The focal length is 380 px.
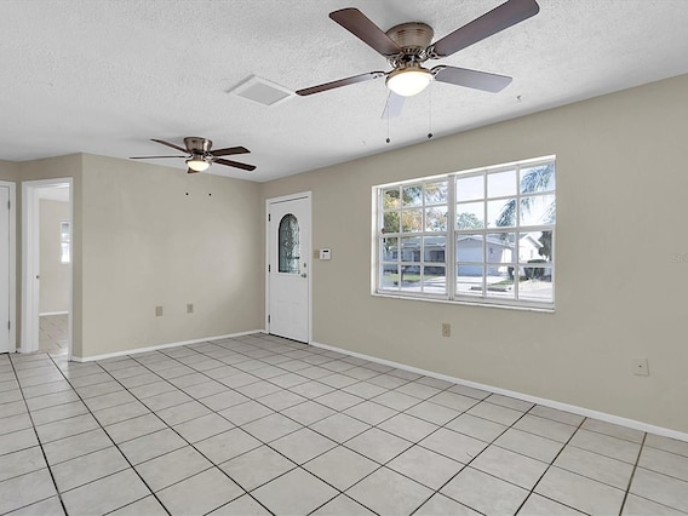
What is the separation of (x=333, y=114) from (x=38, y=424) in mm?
3260

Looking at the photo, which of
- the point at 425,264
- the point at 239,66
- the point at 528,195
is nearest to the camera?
the point at 239,66

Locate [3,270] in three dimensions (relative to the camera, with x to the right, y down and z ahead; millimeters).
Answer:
(-4214, 157, 4511)

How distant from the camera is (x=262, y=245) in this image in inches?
239

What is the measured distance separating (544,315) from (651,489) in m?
1.34

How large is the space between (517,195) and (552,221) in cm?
38

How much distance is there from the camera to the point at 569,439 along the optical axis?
8.58ft

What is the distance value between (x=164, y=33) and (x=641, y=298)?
11.4ft

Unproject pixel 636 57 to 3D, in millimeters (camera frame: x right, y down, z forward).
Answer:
(1756, -1207, 2363)

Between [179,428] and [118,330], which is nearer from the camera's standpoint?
[179,428]

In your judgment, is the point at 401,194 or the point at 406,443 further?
the point at 401,194

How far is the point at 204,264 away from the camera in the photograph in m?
5.38

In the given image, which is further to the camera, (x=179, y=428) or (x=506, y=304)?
(x=506, y=304)

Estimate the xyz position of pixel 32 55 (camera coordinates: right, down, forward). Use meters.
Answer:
(-1.85, -1.20, 2.17)

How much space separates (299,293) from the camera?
17.8 ft

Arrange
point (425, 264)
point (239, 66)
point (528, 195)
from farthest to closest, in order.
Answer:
point (425, 264) → point (528, 195) → point (239, 66)

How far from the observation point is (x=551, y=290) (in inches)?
128

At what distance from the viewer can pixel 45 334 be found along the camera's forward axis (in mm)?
5652

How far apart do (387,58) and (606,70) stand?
1513 millimetres

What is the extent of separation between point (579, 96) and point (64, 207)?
903cm

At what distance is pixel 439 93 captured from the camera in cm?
281

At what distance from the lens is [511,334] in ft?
11.0

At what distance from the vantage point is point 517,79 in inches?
103
